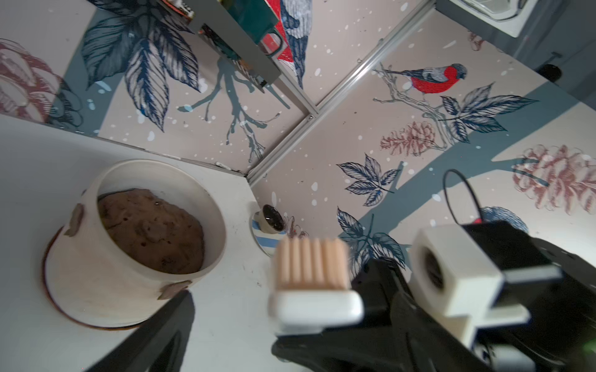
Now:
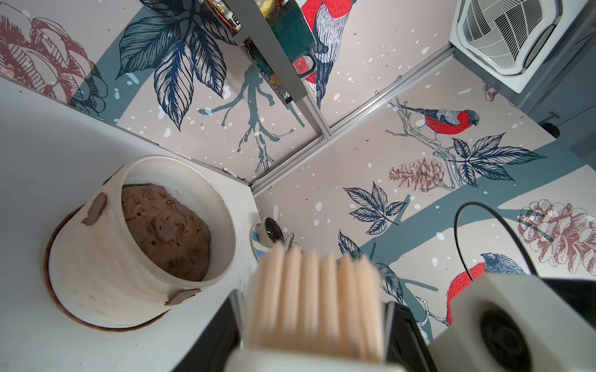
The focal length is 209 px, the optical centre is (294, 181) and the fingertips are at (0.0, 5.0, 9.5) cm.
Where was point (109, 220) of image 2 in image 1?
[89, 229]
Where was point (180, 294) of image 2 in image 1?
[171, 288]
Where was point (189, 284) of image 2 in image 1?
[179, 277]
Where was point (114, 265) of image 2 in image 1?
[102, 270]
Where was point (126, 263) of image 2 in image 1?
[113, 266]
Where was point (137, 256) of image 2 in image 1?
[121, 258]
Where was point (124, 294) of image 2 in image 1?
[118, 295]
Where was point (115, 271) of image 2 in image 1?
[104, 275]
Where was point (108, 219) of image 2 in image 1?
[88, 228]
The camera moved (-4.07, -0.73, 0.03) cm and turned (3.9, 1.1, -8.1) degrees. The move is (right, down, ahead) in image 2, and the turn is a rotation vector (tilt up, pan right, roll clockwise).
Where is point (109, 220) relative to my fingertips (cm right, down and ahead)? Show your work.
In image 1: (89, 229)
Lens distortion: small
Corrected for the turn = (89, 229) rotated by (-3.9, -1.1, 8.1) degrees = (72, 214)
Disparity in x = 72 - 109 = -37 px
Pixels from centre = 72 - 294 = -222 px
Depth = (focal length * move right - pixels from centre * move ahead) / disparity = (209 * (-4.07) - (-222) * 0.03) / (-37) = (-850.63 - (-6.66)) / (-37) = -843.97 / (-37) = 22.8 cm
Right of the camera: about -20.2 cm
Down from the camera: about 4.0 cm
Offset = (right, down, depth) - fingertips = (-20.2, 4.0, 22.8) - (0.0, 5.0, 9.5) = (-20.2, -1.0, 13.3) cm
Between the fingers? no
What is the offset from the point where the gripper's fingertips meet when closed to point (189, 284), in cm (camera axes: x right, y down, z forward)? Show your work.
In image 1: (179, 277)
Lens distortion: small
Corrected for the turn = (179, 277) rotated by (-3.9, -1.1, 8.1) degrees = (156, 278)
Disparity in x = 156 - 189 = -33 px
Pixels from centre = 156 - 294 = -138 px
Depth = (focal length * move right - pixels from centre * move ahead) / disparity = (209 * (-4.07) - (-138) * 0.03) / (-33) = (-850.63 - (-4.14)) / (-33) = -846.49 / (-33) = 25.7 cm
Right of the camera: about -12.9 cm
Down from the camera: about 11.8 cm
Offset = (right, down, depth) - fingertips = (-12.9, 11.8, 25.7) - (0.0, 5.0, 9.5) = (-12.9, 6.8, 16.2) cm
Between the fingers? no
